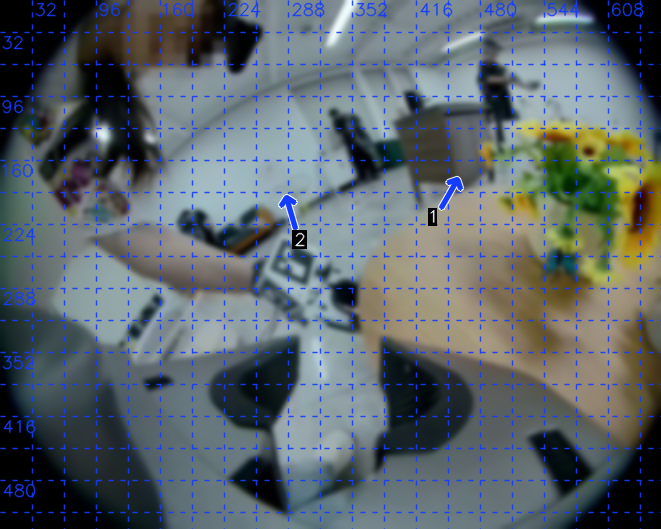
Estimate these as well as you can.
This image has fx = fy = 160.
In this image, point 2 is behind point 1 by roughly 206.2 cm.
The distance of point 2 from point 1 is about 287.9 cm.
